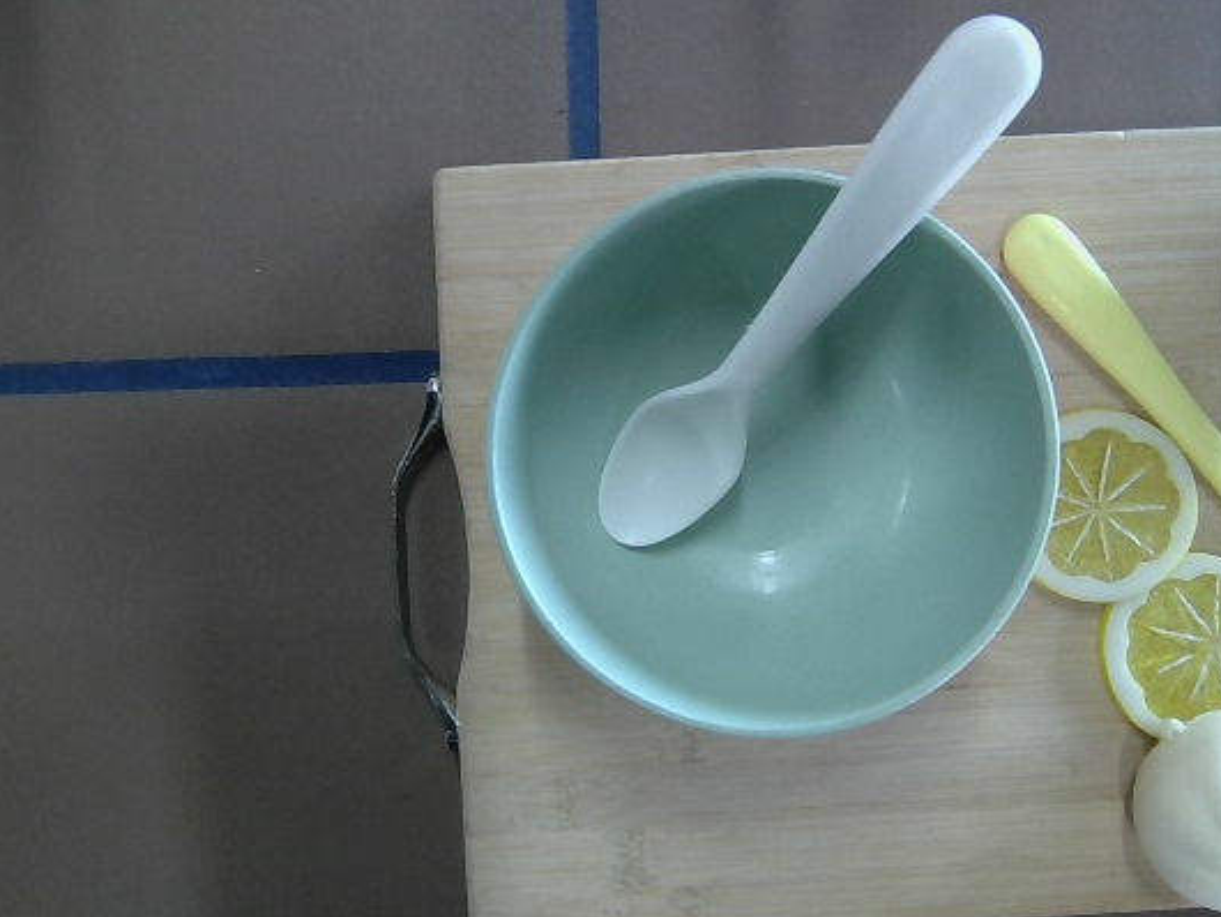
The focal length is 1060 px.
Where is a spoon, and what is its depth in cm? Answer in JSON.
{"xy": [676, 459], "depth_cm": 29.0}
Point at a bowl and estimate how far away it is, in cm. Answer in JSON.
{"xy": [865, 561], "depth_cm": 29.0}
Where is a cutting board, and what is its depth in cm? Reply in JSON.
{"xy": [613, 821], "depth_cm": 32.6}
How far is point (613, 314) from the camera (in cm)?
27.9
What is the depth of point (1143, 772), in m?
0.316
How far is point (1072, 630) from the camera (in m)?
0.325
